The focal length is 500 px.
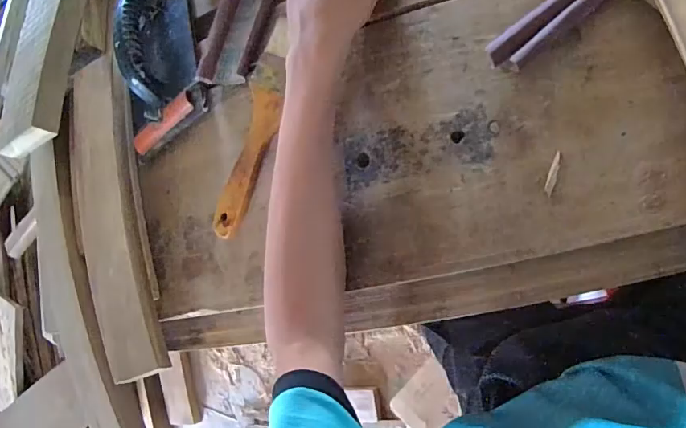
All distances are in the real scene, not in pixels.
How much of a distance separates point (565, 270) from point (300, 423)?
0.20 metres

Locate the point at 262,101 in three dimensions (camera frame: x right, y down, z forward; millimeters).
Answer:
(-71, -91, 405)

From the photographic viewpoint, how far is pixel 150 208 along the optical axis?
47.6 centimetres

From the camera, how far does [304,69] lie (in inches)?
12.96

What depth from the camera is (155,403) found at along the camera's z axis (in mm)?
1610

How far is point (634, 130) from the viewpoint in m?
0.28

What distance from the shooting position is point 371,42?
14.83 inches

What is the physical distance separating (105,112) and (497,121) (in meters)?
0.40

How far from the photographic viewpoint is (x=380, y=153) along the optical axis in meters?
0.36

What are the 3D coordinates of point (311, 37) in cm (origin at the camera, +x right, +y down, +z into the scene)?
(-2.6, -11.9, 32.8)

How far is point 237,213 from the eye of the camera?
1.336 ft

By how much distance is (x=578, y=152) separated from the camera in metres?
0.29

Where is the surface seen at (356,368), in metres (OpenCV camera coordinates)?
(0.020, 0.406, 1.275)

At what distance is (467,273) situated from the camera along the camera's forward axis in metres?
0.33
